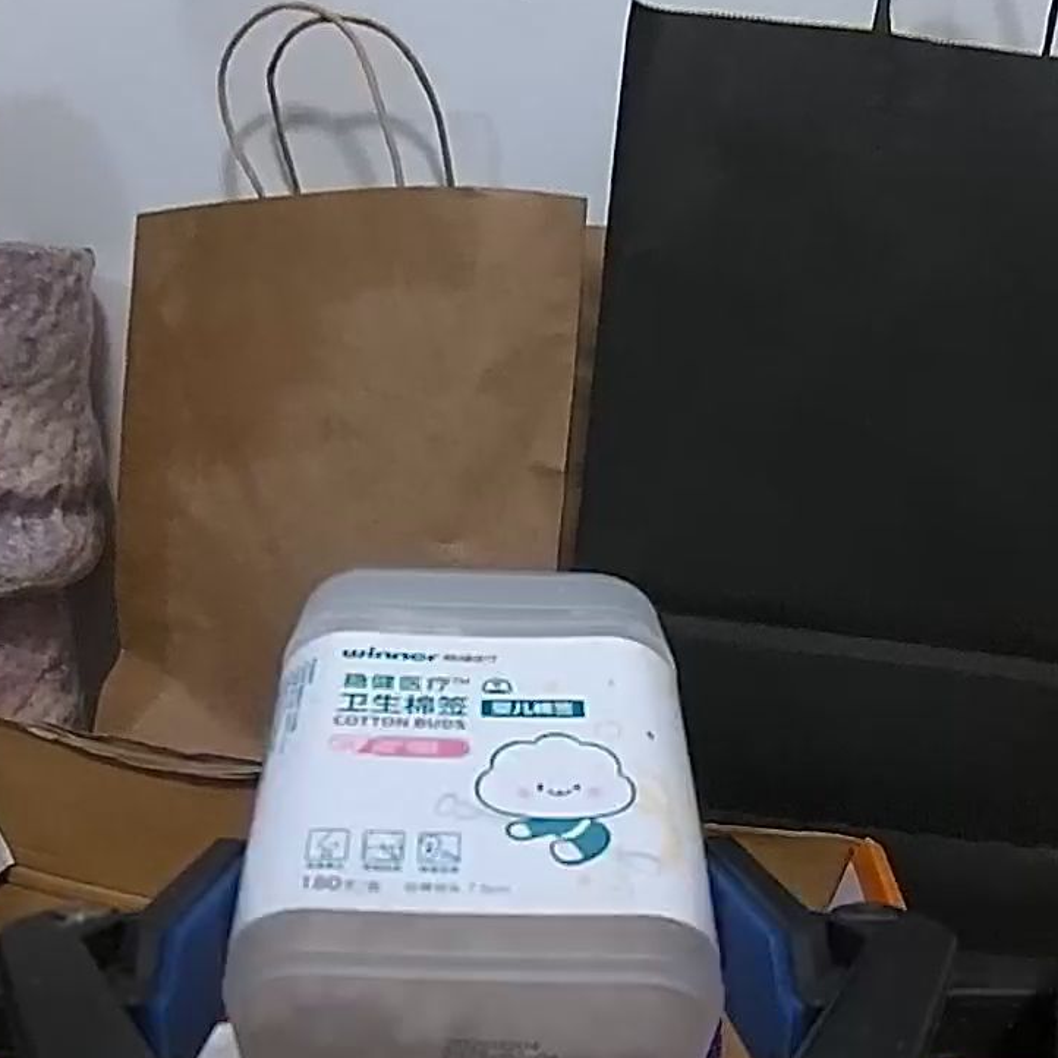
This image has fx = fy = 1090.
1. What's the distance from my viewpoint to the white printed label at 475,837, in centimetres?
About 12.4 cm
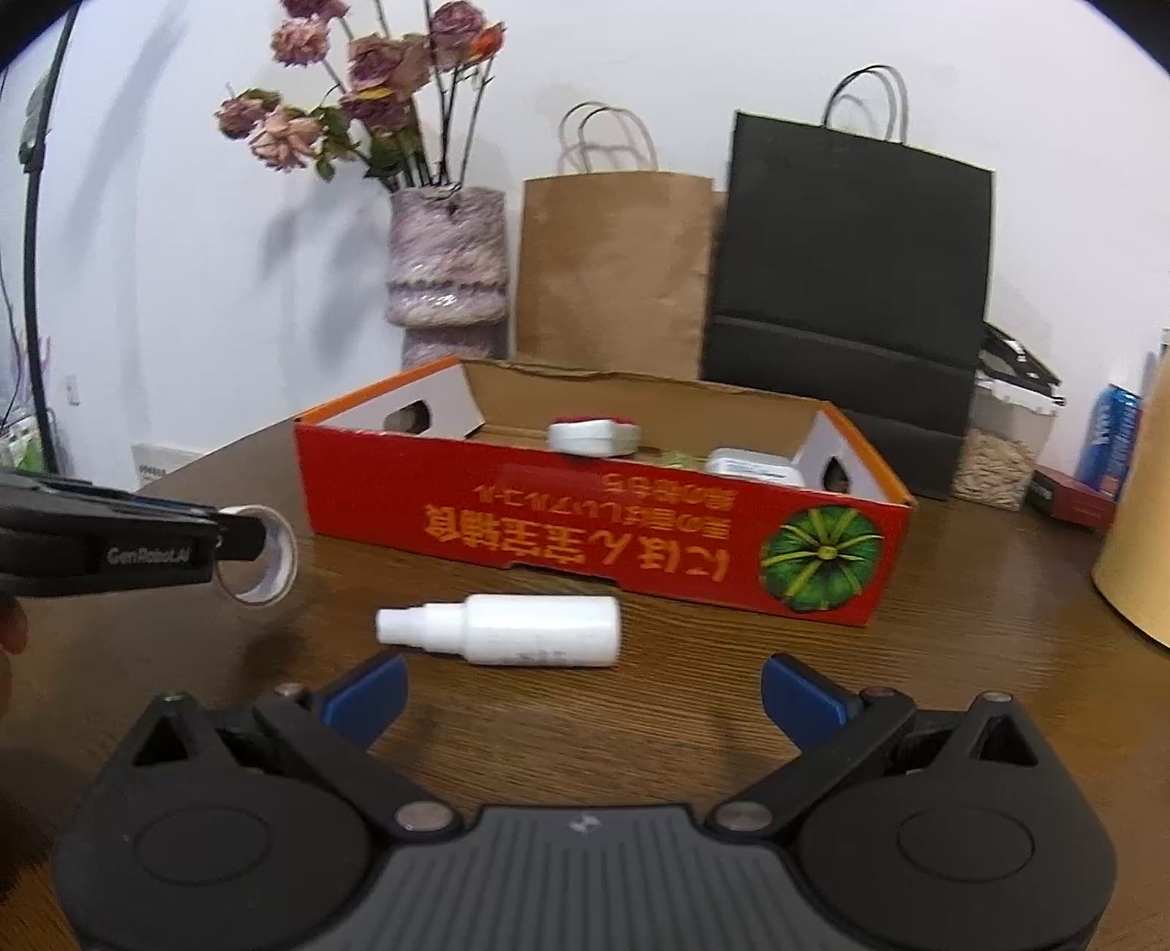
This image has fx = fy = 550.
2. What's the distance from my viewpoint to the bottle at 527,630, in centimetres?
About 20.6 cm
